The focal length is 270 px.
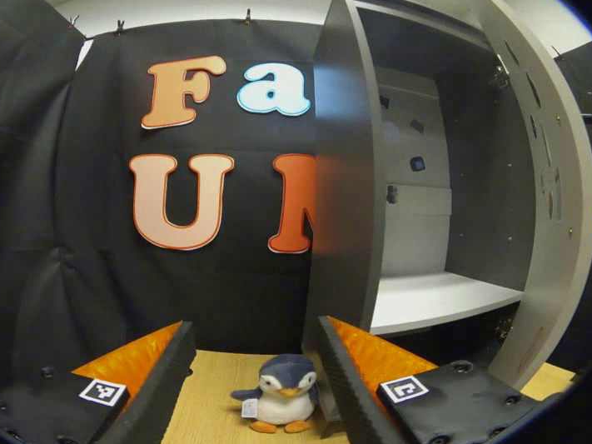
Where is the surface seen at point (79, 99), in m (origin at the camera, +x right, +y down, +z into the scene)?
(-0.777, -0.508, 0.634)

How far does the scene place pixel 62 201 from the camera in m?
0.611

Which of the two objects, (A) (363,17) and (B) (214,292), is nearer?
(A) (363,17)

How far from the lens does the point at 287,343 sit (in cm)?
75.6

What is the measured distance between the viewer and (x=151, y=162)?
70.4 cm

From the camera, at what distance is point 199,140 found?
28.90 inches

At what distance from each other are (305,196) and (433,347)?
581mm

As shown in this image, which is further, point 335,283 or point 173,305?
point 173,305

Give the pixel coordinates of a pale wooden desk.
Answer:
(211,433)

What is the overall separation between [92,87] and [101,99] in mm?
91

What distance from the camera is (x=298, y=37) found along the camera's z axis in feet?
2.573

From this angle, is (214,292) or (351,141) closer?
(351,141)

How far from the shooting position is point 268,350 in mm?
750

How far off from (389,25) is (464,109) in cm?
31.8

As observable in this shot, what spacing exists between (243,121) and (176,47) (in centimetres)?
48.0

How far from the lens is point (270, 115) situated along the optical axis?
75.8cm

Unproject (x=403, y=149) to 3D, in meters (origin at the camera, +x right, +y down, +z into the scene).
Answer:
(0.283, -0.202, 0.624)

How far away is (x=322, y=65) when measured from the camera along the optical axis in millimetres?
510
